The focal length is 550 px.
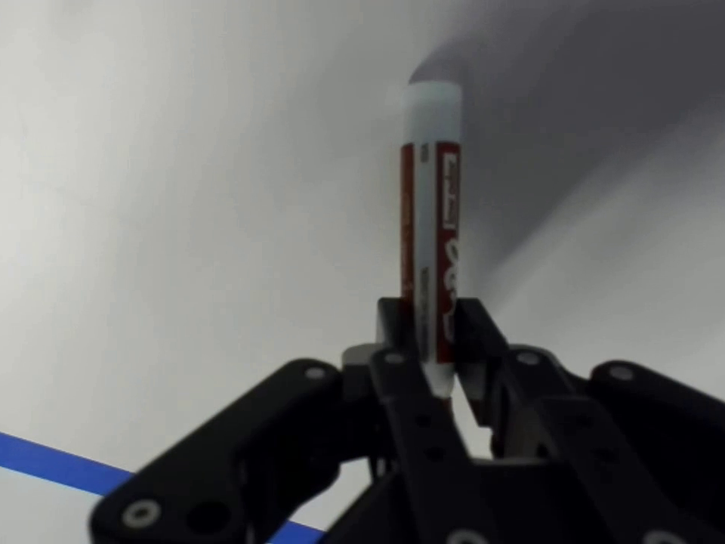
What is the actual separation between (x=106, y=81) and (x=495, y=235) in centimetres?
14.1

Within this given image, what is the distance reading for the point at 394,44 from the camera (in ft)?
0.55

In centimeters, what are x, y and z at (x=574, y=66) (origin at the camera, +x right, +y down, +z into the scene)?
(6.5, -6.4, 17.7)

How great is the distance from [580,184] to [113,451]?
0.23m

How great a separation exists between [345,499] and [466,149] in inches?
7.50

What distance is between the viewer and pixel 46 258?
0.638 feet

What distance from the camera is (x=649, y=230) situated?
0.699 ft

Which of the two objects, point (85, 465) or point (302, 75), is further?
point (85, 465)

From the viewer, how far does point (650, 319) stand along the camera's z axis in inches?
9.33

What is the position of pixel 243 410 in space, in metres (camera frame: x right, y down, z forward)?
(-0.023, 0.027, 0.106)

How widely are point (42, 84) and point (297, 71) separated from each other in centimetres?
7.8

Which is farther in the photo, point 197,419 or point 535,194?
point 197,419

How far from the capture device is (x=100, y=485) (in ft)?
0.87

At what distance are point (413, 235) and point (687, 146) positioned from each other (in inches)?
4.23

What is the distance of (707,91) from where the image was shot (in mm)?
186

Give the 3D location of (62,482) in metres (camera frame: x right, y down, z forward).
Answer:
(-0.146, 0.103, 0.261)

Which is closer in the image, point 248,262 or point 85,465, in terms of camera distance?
point 248,262

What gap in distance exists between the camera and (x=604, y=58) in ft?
0.58

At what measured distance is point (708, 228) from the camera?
0.706 ft

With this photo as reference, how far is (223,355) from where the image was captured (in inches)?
8.91

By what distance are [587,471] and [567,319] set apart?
155 mm

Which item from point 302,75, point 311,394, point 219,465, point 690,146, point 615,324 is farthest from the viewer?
point 615,324

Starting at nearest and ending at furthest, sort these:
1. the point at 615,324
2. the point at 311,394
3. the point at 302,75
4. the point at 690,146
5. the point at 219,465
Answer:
the point at 219,465
the point at 311,394
the point at 302,75
the point at 690,146
the point at 615,324
